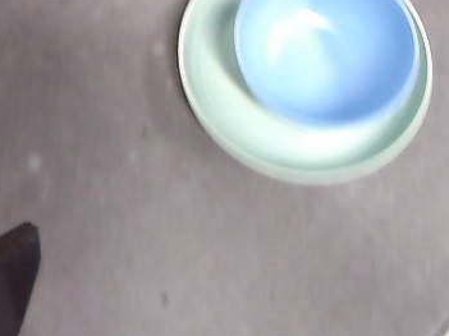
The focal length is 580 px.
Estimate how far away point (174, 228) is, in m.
0.417
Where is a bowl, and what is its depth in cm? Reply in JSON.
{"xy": [325, 42], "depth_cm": 46.9}
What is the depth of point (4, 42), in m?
0.446
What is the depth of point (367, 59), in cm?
45.4
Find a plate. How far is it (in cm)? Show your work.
Position in the image: (207, 77)
Endpoints: (178, 62), (431, 62)
Apparent span = 431 - 178 = 253 px
Physical span: about 20.5 cm
Distance from the camera = focal length * physical span / apparent span = 580 * 20.5 / 253 = 47.0 cm
